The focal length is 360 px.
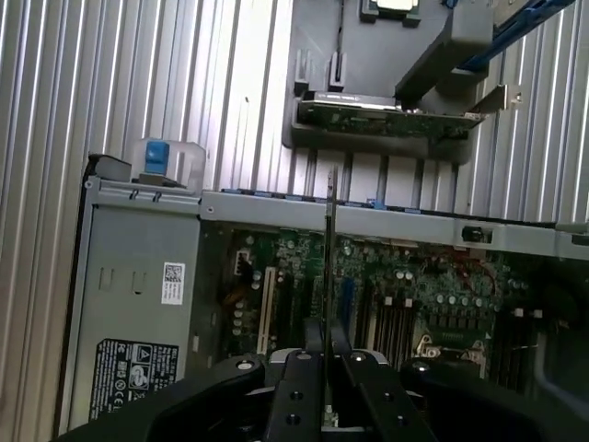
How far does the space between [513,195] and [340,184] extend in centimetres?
19.6

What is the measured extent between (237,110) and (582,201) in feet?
1.303

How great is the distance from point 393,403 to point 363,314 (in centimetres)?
29.8

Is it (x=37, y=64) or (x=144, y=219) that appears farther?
(x=37, y=64)

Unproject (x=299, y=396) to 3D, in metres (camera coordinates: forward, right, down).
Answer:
(0.088, 0.001, 0.042)

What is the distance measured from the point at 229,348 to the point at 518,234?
0.912 ft

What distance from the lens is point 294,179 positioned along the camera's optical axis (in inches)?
15.48

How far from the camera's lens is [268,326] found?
0.359 meters

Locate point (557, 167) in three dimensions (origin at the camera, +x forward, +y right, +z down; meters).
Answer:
(0.403, 0.297, -0.065)

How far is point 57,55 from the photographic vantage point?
1.256ft

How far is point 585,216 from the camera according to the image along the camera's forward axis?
40.3 cm

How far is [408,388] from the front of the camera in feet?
0.334

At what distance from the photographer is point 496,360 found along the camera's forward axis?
379 millimetres

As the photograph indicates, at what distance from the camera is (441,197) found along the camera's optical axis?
39.9cm

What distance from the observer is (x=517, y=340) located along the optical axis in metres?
0.379

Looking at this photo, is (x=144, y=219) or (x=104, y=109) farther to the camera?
(x=104, y=109)

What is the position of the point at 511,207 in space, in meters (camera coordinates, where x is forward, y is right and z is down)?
(0.401, 0.242, -0.020)

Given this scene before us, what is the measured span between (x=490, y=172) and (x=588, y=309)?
163mm

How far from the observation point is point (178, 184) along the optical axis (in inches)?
9.49

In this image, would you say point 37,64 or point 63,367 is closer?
point 63,367
